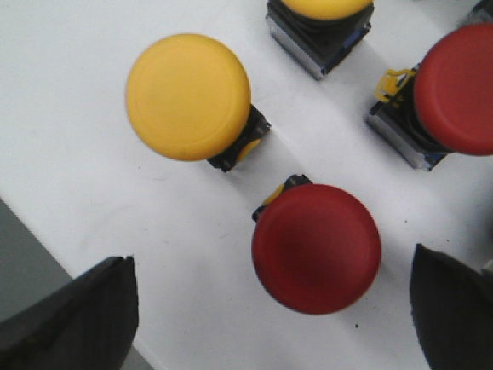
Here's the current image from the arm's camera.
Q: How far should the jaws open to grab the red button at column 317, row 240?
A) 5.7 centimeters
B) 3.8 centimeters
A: B
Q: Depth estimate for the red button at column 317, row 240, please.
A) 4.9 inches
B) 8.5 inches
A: A
